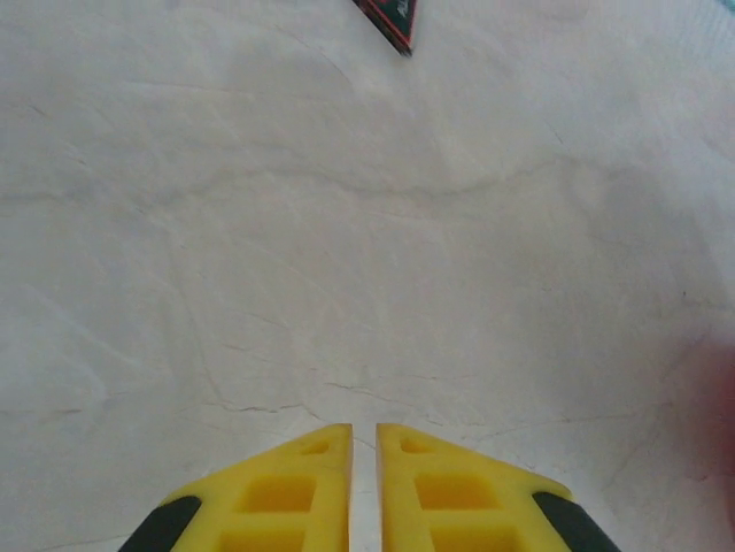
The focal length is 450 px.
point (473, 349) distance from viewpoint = 257 millimeters
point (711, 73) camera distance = 431 millimeters
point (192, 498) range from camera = 64 millimeters
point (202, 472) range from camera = 191 millimeters
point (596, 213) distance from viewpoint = 322 millimeters
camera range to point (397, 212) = 257 millimeters
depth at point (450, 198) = 274 millimeters
